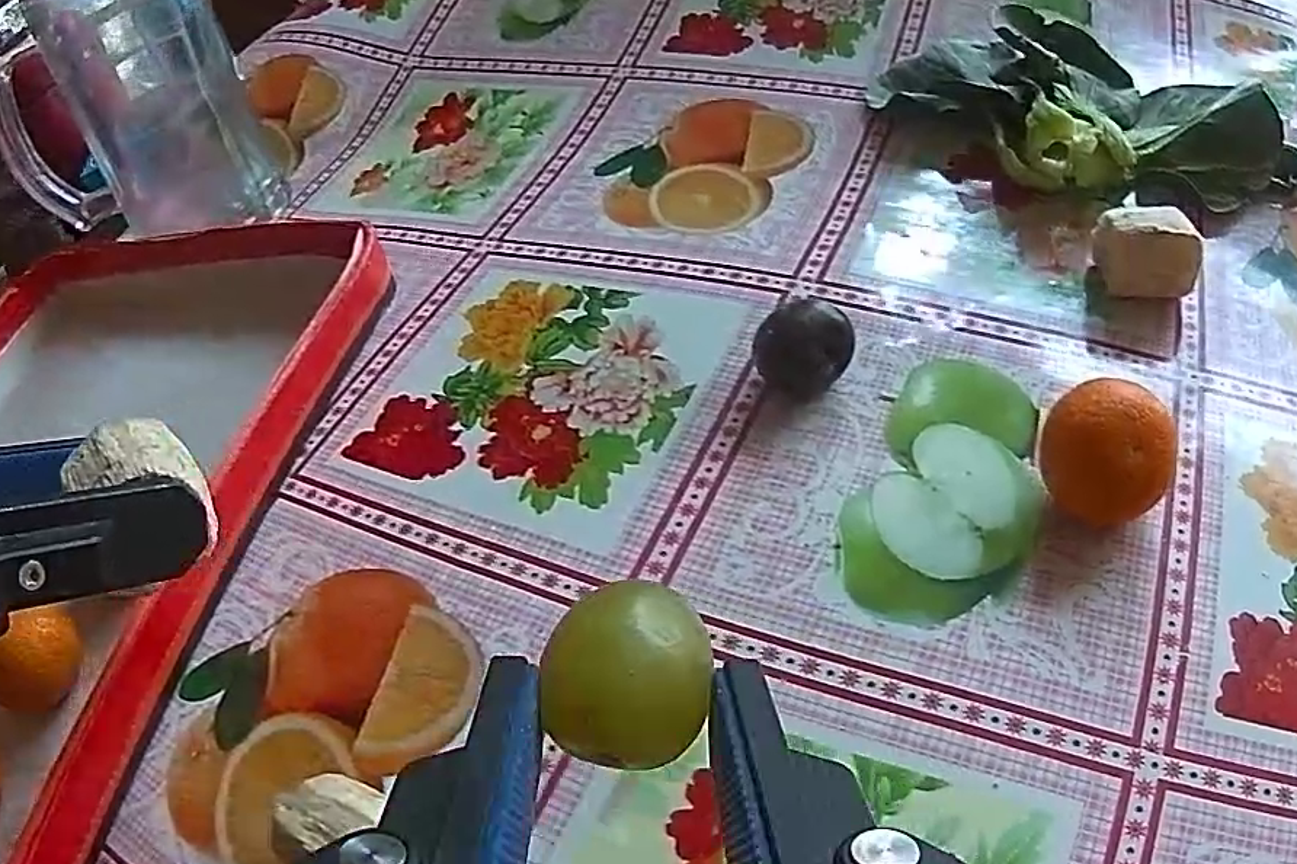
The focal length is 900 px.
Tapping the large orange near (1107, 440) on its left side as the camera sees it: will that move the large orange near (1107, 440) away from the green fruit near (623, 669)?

yes

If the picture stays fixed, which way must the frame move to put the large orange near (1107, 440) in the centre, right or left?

right

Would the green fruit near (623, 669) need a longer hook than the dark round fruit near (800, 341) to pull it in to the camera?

no

